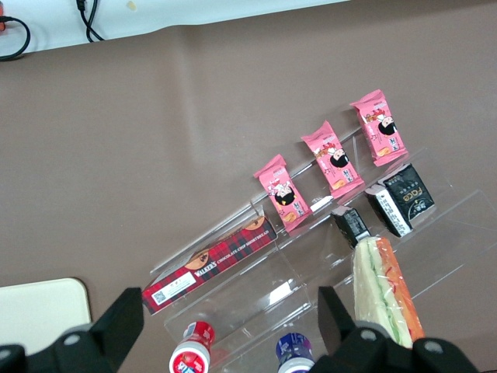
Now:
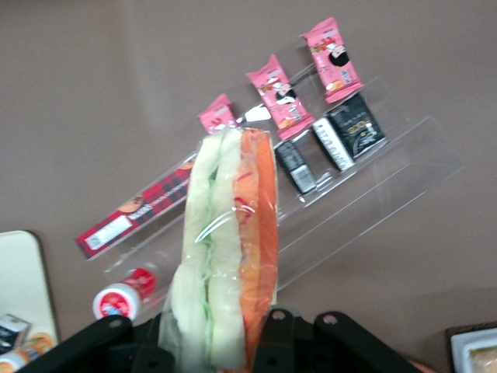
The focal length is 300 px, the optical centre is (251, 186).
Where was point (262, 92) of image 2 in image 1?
[318, 155]
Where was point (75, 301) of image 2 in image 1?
hidden
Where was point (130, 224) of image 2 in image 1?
[195, 281]
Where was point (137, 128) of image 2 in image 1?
[188, 180]
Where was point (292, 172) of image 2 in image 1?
[357, 237]
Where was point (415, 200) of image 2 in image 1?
[448, 251]
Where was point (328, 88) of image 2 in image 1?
[378, 154]
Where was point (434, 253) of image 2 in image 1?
[466, 300]
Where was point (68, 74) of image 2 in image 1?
[122, 128]
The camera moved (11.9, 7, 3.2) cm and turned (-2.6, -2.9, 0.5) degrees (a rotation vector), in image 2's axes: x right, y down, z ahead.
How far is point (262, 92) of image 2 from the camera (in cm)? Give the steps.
In image 1: (318, 155)
Lens distortion: small
Without the rotation = (318, 155) rotated by (2.6, 2.9, -0.5) degrees = (334, 140)
Parallax in x = 334 - 262 = 72 px
Pixels from centre = 334 - 251 = 83 px
Depth = (focal length * move right - pixels from centre * move ahead) / parallax = (300 * 11.9 - 83 * 3.2) / 72 = (3570 - 265.6) / 72 = 3304.4 / 72 = 45.9 cm
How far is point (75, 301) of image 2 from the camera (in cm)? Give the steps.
In image 1: hidden, so can't triangulate
Depth by eye ~ 58.1 cm
